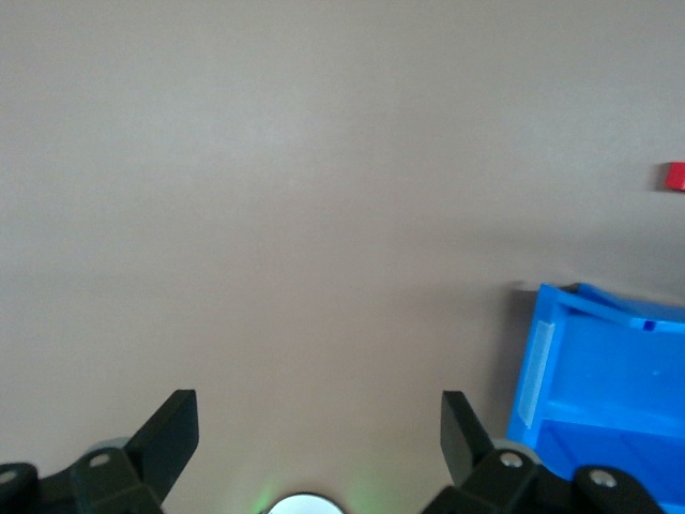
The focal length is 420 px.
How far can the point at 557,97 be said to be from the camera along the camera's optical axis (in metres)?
0.534

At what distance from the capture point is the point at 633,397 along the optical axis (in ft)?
1.947

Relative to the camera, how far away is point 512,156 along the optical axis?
55.0cm

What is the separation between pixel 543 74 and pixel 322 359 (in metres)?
0.494

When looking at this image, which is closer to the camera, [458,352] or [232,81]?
[232,81]

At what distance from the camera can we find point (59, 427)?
0.681m

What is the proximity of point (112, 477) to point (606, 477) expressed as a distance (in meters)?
0.117

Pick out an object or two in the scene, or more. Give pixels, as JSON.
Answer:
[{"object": "red cube", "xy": [674, 178]}]

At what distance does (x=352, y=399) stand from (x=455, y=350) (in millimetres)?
174

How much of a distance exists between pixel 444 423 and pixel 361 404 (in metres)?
0.516

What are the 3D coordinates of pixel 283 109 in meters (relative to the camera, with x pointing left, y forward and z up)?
(0.084, 0.556, 0.204)

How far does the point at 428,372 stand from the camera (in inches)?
24.34

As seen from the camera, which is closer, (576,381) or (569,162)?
(569,162)

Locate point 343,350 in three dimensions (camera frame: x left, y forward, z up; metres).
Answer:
(0.004, 0.621, -0.133)

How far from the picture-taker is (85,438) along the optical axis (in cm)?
68.1

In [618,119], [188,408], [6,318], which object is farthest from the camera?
[6,318]

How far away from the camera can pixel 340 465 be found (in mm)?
663

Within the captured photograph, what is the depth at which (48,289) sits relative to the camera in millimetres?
633
